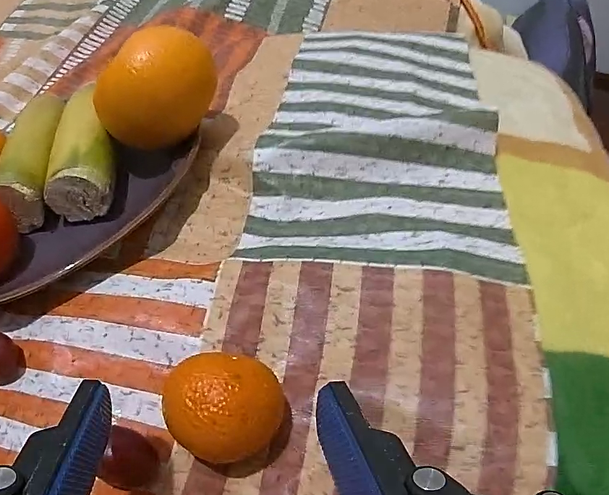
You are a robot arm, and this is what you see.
Prompt: What is the distance between the camera and pixel (x=262, y=369)?
Response: Pixel (x=262, y=369) sits about 12.9 centimeters away.

Prompt: At what distance from the camera does pixel (x=276, y=192) appear?
Response: Roughly 21.5 centimeters from the viewpoint.

Prompt: Of the dark grape at (x=130, y=456) and pixel (x=1, y=187), which one is farther from the camera?
Response: That would be pixel (x=1, y=187).

Prompt: So how far is pixel (x=558, y=239) from the dark grape at (x=130, y=456)?
Response: ~21.1 centimeters

Prompt: Which would the camera see as farther away: pixel (x=392, y=179) or pixel (x=184, y=316)?
Response: That's pixel (x=392, y=179).

Prompt: Does pixel (x=192, y=318) lie farther from the camera than pixel (x=558, y=239)? Answer yes or no.
Response: no

Prompt: what is distance between pixel (x=276, y=192) and pixel (x=262, y=369)
Response: About 10.6 centimeters apart.

